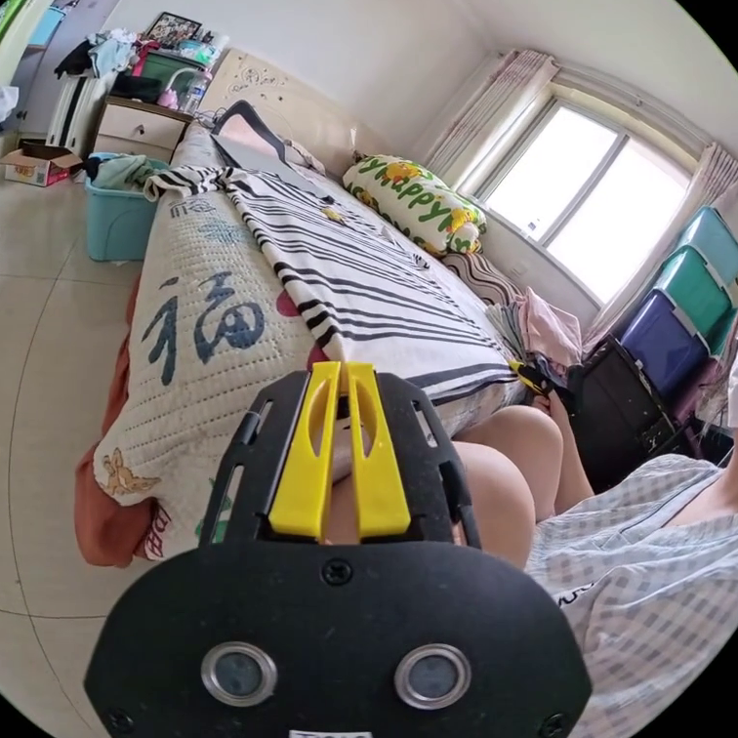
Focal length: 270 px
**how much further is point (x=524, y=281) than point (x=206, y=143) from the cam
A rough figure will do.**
1103 mm

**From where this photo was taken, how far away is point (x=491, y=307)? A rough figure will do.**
1141 mm

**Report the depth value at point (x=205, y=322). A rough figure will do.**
183 mm

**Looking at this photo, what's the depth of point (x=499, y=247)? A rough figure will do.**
1899 mm

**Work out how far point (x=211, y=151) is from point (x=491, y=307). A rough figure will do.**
1250 mm

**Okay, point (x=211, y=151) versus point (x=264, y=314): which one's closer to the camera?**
point (x=264, y=314)

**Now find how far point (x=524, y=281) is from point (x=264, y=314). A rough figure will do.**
2117 mm

